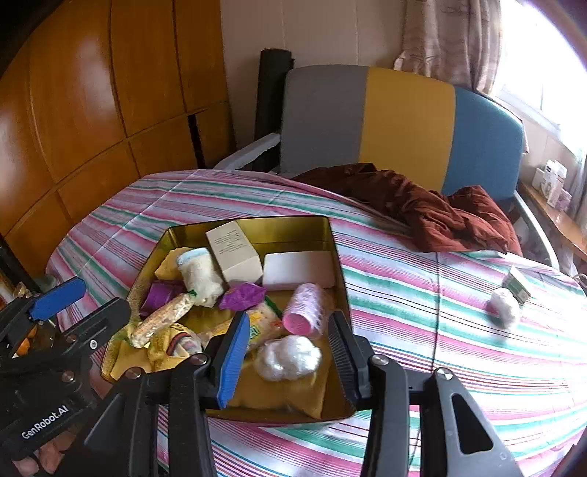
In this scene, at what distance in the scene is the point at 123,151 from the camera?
0.690m

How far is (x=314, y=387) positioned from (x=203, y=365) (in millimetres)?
181

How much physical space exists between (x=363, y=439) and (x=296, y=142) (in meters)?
1.044

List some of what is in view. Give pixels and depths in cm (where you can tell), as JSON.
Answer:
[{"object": "beige box", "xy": [233, 251], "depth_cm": 29.0}, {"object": "crumpled brown cloth", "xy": [433, 213], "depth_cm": 33.6}, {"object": "white ball", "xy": [288, 357], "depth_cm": 19.7}, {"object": "small green box", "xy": [517, 284]}, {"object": "white block", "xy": [299, 269], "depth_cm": 30.4}, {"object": "pink roller", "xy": [306, 310], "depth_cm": 22.7}]

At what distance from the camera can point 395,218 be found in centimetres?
39.6

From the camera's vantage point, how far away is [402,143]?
72.8 centimetres

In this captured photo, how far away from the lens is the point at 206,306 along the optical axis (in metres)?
0.269

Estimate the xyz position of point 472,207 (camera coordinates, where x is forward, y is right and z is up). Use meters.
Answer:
(0.488, 0.543, 0.145)

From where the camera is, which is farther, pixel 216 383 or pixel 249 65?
pixel 249 65

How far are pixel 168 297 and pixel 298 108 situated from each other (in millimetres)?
940

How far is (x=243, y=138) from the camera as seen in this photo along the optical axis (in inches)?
52.97

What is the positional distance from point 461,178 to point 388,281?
0.754 metres

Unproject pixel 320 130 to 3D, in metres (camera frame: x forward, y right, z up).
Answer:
(0.855, 0.140, 0.542)

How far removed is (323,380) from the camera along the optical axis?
21.5cm

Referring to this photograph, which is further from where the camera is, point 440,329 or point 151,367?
point 440,329

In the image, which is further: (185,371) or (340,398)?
(340,398)

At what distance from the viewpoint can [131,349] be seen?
0.665 ft

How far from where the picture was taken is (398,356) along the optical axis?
22.3 cm
